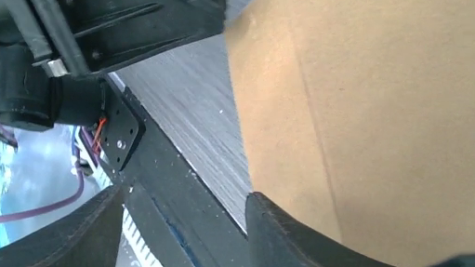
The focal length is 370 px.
### Am I, at my fingertips, closer than 30 centimetres to the box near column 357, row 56?
A: No
B: Yes
B

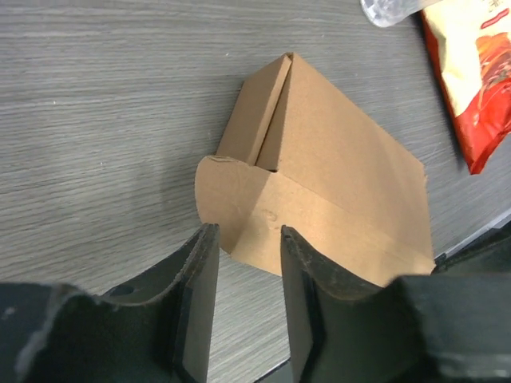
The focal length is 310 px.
### Am I, at my fingertips, closer than 3 centimetres to the box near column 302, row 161?
A: No
B: Yes
A

